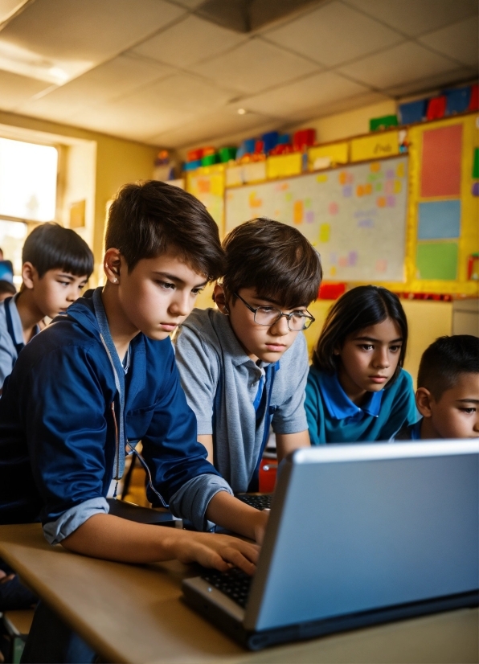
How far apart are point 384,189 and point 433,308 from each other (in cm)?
81

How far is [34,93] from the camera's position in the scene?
14.3 feet

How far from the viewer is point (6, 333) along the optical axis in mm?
2158

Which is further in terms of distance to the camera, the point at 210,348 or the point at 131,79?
the point at 131,79

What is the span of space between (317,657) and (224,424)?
821 millimetres

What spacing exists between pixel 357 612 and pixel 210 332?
2.77 feet

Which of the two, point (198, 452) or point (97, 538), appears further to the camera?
point (198, 452)

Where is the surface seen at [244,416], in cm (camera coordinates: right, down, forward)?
(1, 19, 143)

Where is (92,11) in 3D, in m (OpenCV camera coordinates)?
(-0.71, -1.54, 3.02)

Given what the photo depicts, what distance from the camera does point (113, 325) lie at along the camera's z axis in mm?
1050

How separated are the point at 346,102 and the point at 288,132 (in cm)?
65

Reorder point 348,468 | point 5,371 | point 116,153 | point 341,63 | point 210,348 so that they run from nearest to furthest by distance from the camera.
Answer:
1. point 348,468
2. point 210,348
3. point 5,371
4. point 341,63
5. point 116,153

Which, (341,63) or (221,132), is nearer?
(341,63)

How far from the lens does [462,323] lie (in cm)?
329

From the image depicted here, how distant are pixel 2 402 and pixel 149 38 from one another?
2.81m

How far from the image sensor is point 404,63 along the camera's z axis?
3.44 metres

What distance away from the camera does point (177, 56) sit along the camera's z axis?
349 centimetres

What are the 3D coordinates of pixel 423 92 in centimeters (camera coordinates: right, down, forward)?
(112, -145, 379)

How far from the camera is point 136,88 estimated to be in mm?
4062

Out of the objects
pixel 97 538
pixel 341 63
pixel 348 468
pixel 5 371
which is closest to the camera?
pixel 348 468

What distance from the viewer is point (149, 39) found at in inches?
130

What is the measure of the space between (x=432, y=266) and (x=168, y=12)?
6.50 feet

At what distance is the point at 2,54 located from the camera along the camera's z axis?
3662 mm
